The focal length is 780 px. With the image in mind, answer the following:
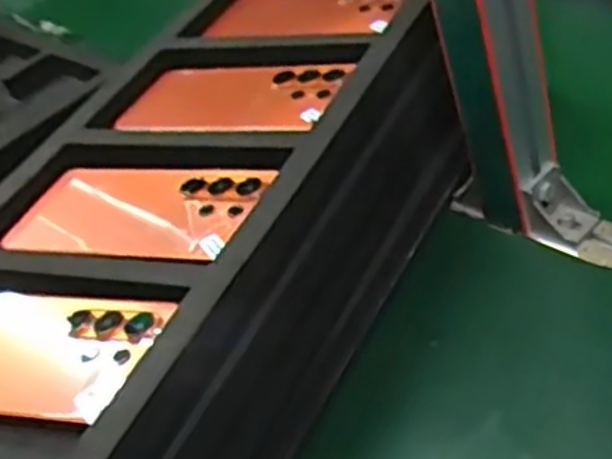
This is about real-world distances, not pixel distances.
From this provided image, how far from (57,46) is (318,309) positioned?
2.367 feet

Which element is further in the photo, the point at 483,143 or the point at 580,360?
the point at 483,143

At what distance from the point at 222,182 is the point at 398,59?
146mm

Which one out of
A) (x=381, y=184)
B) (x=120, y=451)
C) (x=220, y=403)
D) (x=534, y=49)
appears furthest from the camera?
(x=381, y=184)

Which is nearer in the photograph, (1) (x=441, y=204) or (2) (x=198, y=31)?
(1) (x=441, y=204)

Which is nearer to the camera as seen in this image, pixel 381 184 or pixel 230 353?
pixel 230 353

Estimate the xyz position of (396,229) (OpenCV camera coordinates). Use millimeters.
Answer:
(63, -1, 543)

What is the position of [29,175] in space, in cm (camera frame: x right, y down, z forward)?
(-17.4, -3.2, 59.2)

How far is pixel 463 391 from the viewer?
1.515ft

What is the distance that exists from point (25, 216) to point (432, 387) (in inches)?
10.76

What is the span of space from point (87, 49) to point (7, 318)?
0.672 meters

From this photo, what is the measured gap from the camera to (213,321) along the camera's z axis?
0.409 m

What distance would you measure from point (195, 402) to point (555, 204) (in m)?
0.297

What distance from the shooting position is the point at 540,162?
1.721 feet

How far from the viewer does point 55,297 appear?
479mm

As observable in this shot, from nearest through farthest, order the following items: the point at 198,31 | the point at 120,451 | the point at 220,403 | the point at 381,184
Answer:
the point at 120,451, the point at 220,403, the point at 381,184, the point at 198,31

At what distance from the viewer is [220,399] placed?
408 mm

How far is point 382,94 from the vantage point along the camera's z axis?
1.743 ft

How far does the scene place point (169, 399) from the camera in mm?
382

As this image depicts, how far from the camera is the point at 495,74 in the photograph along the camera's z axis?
472 mm

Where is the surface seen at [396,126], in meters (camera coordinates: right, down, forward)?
(0.063, -0.070, 0.542)

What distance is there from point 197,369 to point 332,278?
0.118 m

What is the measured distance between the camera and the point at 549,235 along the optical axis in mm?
528
